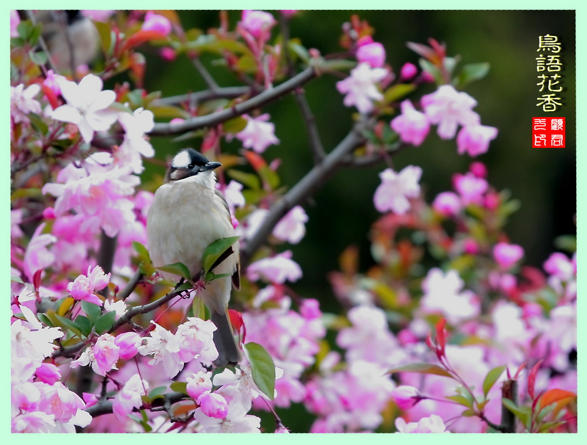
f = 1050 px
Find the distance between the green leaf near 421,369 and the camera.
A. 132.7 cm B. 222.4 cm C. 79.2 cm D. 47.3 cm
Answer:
C
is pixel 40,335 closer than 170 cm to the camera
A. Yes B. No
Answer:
A
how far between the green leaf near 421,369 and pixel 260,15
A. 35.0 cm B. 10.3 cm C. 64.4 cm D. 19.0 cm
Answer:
A
